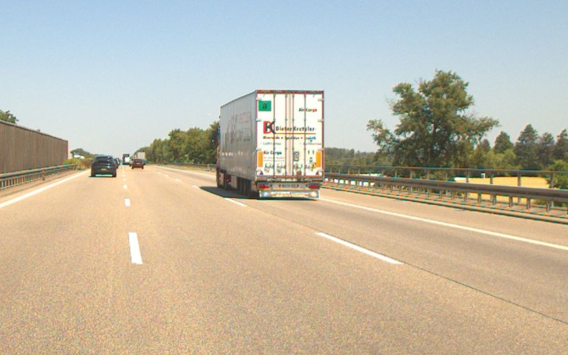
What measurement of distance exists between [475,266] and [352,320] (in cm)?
538

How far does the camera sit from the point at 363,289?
11744mm

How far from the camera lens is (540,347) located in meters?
8.41

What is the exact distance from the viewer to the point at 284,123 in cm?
3712

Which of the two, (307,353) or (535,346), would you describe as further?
(535,346)

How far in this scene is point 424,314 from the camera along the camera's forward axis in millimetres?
10036

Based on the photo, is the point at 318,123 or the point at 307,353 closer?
the point at 307,353

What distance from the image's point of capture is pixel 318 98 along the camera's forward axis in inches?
1468

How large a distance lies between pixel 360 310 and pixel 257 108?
2790cm

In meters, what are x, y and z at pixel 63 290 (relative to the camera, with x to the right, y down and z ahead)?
(-2.49, 1.22, 11.20)

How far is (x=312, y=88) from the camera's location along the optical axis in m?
37.3

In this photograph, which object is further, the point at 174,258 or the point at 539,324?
the point at 174,258

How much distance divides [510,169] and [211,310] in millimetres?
25090

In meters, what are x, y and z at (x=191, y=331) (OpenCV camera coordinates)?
(-0.80, 1.28, 8.76)

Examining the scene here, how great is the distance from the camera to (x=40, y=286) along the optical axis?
37.7 ft

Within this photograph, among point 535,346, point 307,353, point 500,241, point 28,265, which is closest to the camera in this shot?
point 307,353

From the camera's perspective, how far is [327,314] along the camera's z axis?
9936 mm

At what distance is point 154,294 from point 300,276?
2477 millimetres

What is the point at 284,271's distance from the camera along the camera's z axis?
1345cm

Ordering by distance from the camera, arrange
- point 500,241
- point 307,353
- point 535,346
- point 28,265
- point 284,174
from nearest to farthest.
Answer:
point 307,353 < point 535,346 < point 28,265 < point 500,241 < point 284,174

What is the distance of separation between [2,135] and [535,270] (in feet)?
145

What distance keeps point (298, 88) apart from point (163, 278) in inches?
987

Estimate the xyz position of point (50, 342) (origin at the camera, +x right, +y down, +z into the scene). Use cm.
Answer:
(-188, 127, 803)
